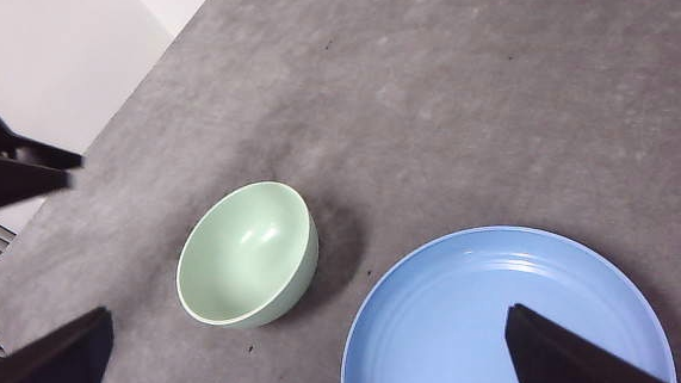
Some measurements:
the green bowl near column 247, row 261 z distance from camera (cm) = 51.8
the green bowl near column 247, row 261 horizontal side vs hand = left
